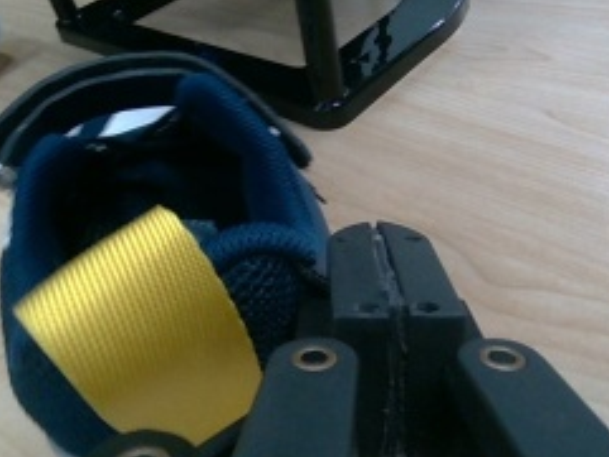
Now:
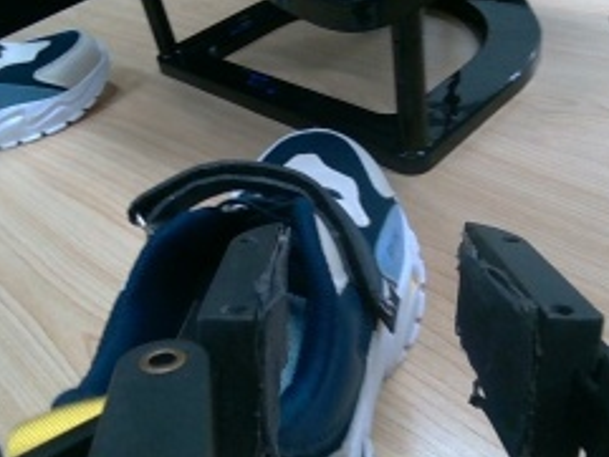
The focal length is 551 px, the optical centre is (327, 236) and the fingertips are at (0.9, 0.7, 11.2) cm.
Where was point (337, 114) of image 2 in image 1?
[247, 71]
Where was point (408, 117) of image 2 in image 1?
[318, 64]
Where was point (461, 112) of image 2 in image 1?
[380, 62]
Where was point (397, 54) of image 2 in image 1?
out of view
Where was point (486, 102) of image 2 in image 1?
[407, 50]
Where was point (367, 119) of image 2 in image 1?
[280, 74]
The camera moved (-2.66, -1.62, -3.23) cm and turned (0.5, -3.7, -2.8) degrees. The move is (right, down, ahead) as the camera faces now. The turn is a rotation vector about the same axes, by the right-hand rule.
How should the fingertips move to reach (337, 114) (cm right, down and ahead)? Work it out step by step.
Match in image 1: (247, 71)
Lens distortion: small
With the camera's turn undone = (247, 71) rotated by (-0.5, 3.7, 2.8) degrees = (291, 75)
Shift in x = 291 - 337 = -46 px
Pixels from centre = 291 - 327 = -36 px
Depth = (focal length × move right - pixels from centre × move ahead) / shift = (551 × (-2.66) - (-36) × (-3.23)) / (-46) = (-1465.66 - 116.28) / (-46) = -1581.94 / (-46) = 34.4 cm
Right of the camera = (x - centre x) × depth / focal length = (337 - 327) × 34.4 / 551 = 0.6 cm
Down from the camera = (y - centre y) × depth / focal length = (114 - 236) × 34.4 / 551 = -7.6 cm
From the fingertips = (right, down, depth) - fingertips = (0.6, -7.6, 34.4) - (0.9, 0.7, 11.2) = (-0.3, -8.3, 23.2) cm
Between the fingers? no
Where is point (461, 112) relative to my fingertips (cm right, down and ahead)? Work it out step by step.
Match in image 1: (380, 62)
Lens distortion: small
With the camera's turn undone = (380, 62) rotated by (-0.5, 3.7, 2.8) degrees = (424, 69)
Shift in y = 69 - 112 = -43 px
Pixels from centre = 69 - 236 = -167 px
Depth = (focal length × move down - pixels from centre × move ahead) / shift = (551 × (-1.62) - (-167) × (-3.23)) / (-43) = (-892.62 - 539.41) / (-43) = -1432.03 / (-43) = 33.3 cm
Right of the camera = (x - centre x) × depth / focal length = (461 - 327) × 33.3 / 551 = 8.1 cm
Down from the camera = (y - centre y) × depth / focal length = (112 - 236) × 33.3 / 551 = -7.5 cm
From the fingertips = (right, down, depth) - fingertips = (8.1, -7.5, 33.3) - (0.9, 0.7, 11.2) = (7.2, -8.2, 22.1) cm
Between the fingers? no
